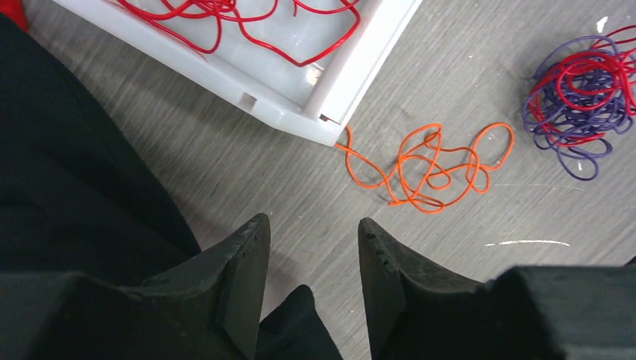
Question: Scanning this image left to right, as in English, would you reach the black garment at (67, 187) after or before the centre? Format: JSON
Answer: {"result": "before"}

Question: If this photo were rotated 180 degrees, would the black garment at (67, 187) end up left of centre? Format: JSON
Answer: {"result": "no"}

